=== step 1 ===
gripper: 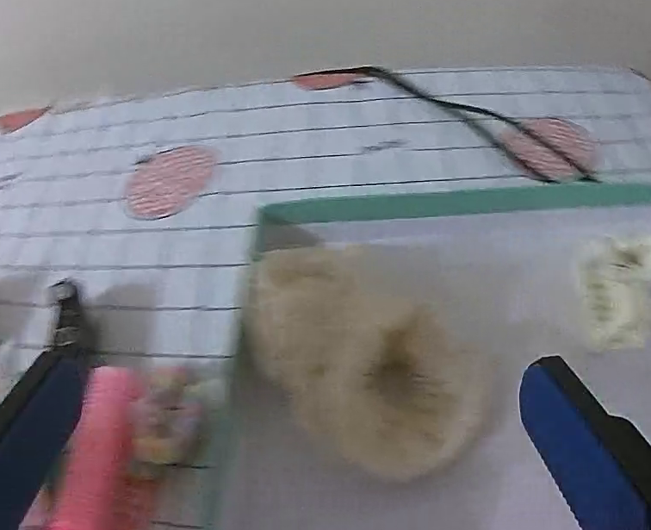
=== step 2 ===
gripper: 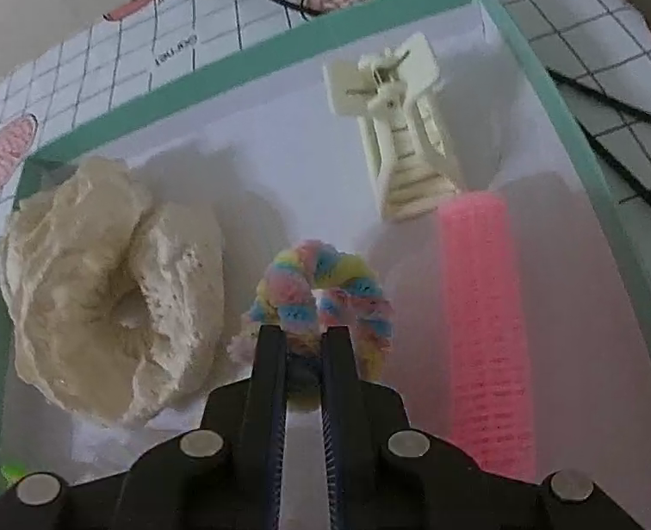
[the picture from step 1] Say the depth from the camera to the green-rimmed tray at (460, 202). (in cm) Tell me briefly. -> Approximately 27.2 cm.
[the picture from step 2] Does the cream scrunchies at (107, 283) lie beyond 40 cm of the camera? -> Nope.
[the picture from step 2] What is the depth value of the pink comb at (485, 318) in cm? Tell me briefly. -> It's roughly 13.1 cm from the lens.
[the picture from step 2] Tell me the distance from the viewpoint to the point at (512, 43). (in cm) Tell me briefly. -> Estimated at 16.7 cm.
